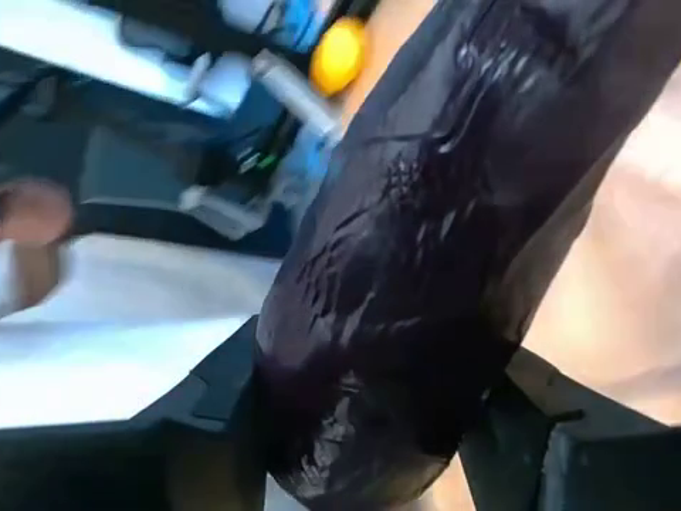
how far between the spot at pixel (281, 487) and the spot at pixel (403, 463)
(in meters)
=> 0.024 meters
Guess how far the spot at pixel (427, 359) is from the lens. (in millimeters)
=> 67 millimeters
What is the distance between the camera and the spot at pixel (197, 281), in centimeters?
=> 220.4 centimeters
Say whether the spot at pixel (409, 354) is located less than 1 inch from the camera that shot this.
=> no
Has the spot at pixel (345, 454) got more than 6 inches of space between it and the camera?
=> no
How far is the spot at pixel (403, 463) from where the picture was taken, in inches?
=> 2.9 inches
